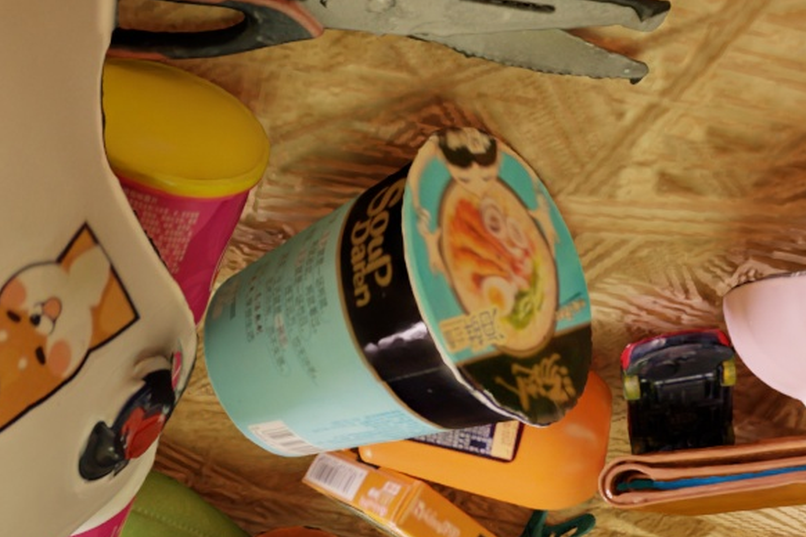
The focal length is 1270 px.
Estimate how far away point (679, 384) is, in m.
0.544
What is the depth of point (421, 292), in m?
0.422
